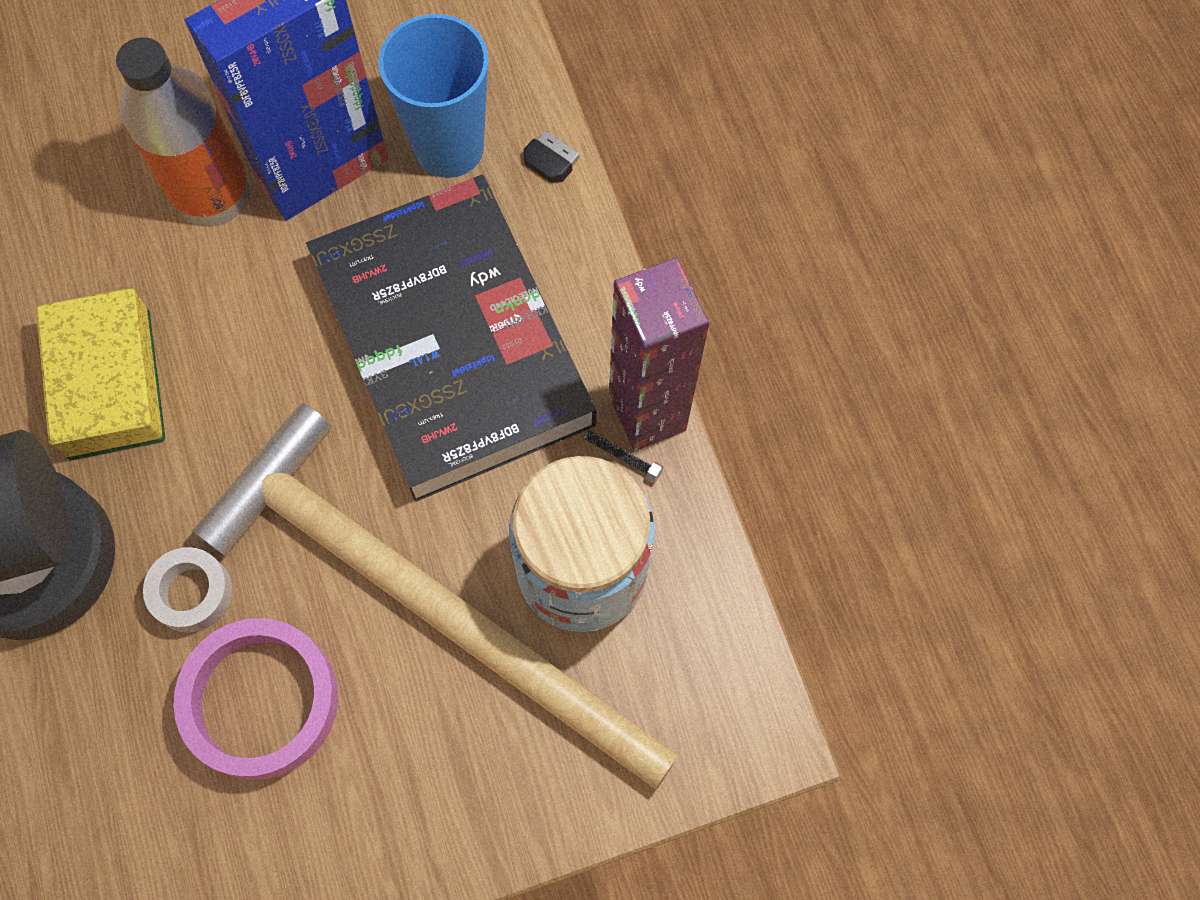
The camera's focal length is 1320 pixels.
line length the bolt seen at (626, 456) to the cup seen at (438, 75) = 0.304 m.
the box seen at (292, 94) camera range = 0.840 m.
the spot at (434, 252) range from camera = 0.911 m.
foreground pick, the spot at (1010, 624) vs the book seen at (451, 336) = The book seen at (451, 336).
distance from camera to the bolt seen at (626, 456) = 0.889 m.
